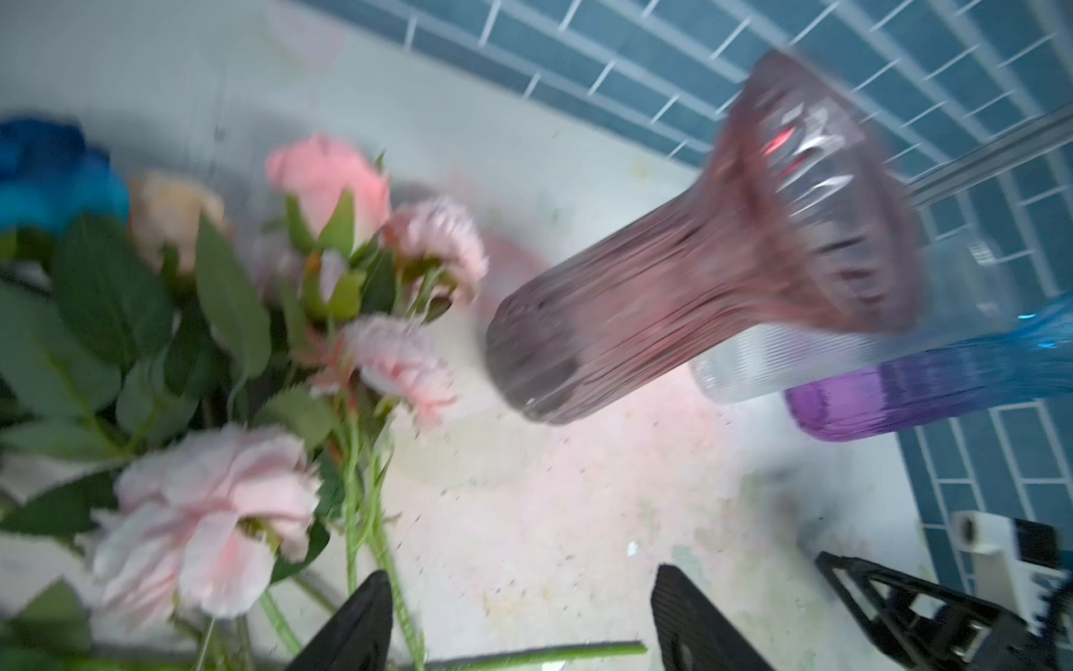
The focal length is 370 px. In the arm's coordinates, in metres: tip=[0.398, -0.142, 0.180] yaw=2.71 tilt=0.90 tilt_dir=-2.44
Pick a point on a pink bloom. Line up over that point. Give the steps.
Pink bloom: pixel (318, 166)
Spot straight below the gripper: (397, 523)
Offset right in the image ≈ -0.071 m
Offset up in the image ≈ 0.179 m
Image right, in the arm's axes = (cos(yaw), sin(yaw)) = (cos(2.71), sin(2.71)) = (-0.908, 0.418)
Image up, in the arm's axes = (-sin(yaw), cos(yaw)) = (-0.418, -0.908)
Move = offset right · image right + offset up · image up = -0.071 · (-0.908, 0.418) + 0.179 · (-0.418, -0.908) = (-0.010, -0.192) m
New position = tip + move = (0.398, -0.142) + (-0.010, -0.192) = (0.388, -0.334) m
Length of the move = √((-0.010)² + (-0.192)²) = 0.192 m
Already lined up (within 0.02 m)? 0.192 ≥ 0.02, so no
